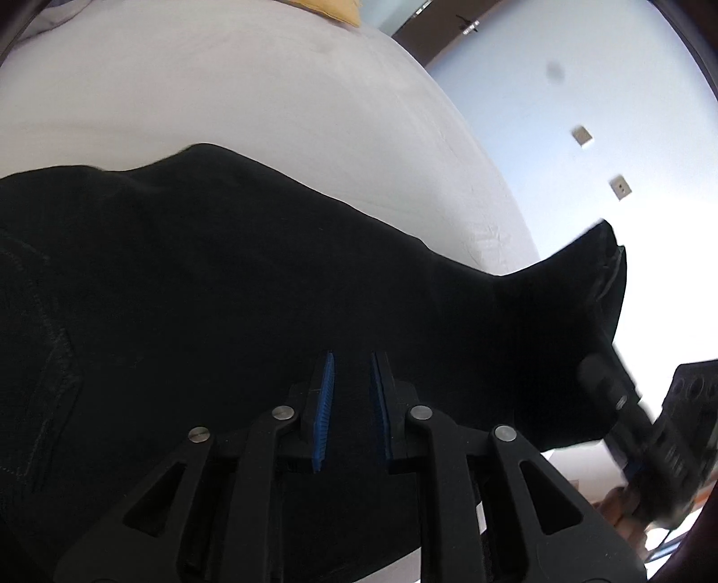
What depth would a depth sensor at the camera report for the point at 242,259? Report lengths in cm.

13.6 cm

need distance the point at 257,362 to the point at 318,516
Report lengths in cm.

8.2 cm

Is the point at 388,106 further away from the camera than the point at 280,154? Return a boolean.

true

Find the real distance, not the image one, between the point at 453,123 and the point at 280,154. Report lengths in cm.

48.8 cm

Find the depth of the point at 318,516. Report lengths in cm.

9.6 cm

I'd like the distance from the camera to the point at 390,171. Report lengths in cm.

24.4 cm

